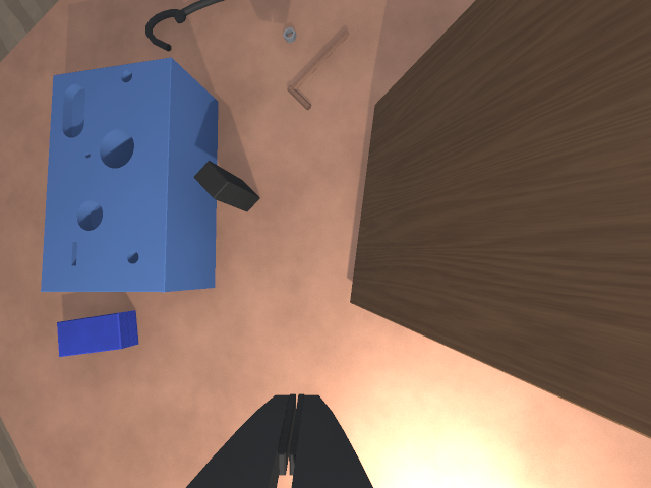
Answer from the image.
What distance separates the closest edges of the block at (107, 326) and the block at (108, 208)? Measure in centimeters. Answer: 2.0
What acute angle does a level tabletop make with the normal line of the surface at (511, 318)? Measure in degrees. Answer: 27
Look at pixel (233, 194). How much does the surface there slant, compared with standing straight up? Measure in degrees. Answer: 0
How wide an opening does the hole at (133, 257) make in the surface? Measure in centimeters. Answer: 0.9
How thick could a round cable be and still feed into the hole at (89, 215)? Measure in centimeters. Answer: 2.2
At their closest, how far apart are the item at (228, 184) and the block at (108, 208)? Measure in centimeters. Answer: 1.3
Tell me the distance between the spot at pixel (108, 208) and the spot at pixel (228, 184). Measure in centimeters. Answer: 8.9
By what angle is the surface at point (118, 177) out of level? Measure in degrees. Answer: 0
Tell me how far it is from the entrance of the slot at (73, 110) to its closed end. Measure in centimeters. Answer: 0.7
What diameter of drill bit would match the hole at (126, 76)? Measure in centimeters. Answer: 0.9
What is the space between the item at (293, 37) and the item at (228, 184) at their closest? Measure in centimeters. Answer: 12.5
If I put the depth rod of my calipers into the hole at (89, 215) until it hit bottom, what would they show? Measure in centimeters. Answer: 1.2
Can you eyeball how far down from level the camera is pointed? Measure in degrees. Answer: 77
